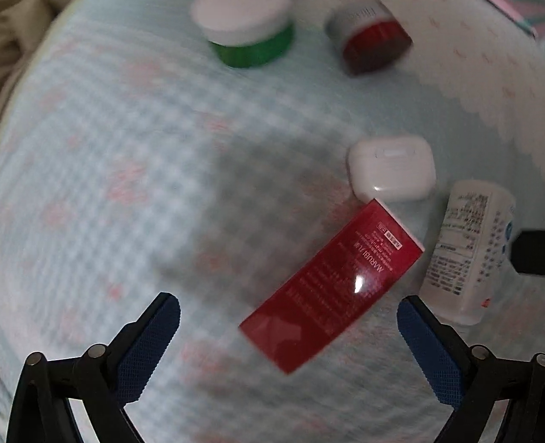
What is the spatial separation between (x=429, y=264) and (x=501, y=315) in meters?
0.093

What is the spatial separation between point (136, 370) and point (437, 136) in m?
0.230

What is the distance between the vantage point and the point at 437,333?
2.87 inches

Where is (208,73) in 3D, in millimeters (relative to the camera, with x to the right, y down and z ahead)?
(-58, -128, 199)

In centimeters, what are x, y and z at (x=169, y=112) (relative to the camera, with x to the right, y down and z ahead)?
(-9.0, -9.4, 20.2)

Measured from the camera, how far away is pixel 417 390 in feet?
0.511

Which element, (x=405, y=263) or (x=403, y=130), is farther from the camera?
(x=403, y=130)

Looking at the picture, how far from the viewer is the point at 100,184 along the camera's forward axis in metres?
0.210

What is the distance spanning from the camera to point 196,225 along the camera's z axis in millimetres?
192

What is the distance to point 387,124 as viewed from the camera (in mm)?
174

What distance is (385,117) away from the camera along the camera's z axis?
0.175 metres

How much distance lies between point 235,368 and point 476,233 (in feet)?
0.639

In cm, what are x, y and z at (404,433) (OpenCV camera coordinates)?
(11.4, 19.0, 15.4)

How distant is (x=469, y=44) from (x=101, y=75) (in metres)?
0.398

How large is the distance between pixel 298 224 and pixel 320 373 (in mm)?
113

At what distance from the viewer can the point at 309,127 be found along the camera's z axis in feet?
0.600

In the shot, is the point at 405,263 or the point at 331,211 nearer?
the point at 405,263

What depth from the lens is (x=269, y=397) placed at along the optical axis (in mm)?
176

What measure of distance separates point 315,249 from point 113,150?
0.203m

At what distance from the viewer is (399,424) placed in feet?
0.511
